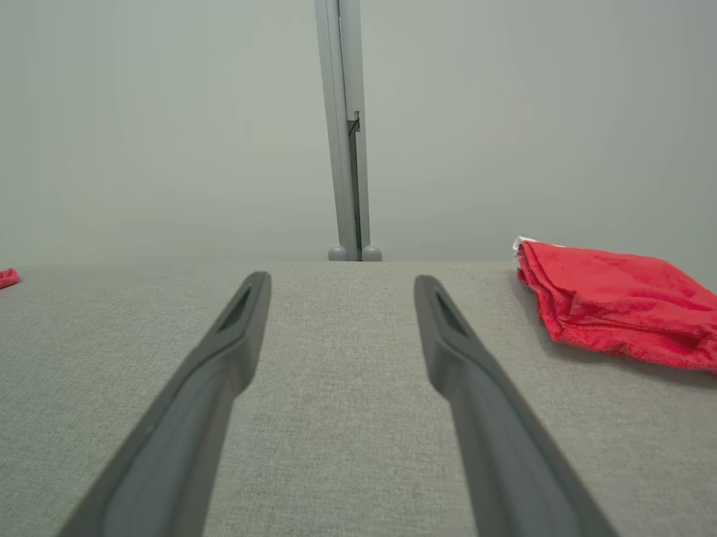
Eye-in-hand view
Prompt: Now determine: point (86,471) or point (16,79), which is farther from the camera?
A: point (16,79) B: point (86,471)
Response: A

Prompt: Quick one: point (556,277) nearer the lens than point (497,71)?
A: Yes B: No
Response: A

Prompt: How far do you reckon point (560,275) is from point (556,277), in meters?
Response: 0.007 m

Prompt: Which is at a greater distance from the camera, point (277,168) or point (560,275)?
A: point (277,168) B: point (560,275)
Response: A

Prompt: Estimate depth: point (575,256).
A: 0.335 m B: 0.084 m C: 0.168 m
Response: A

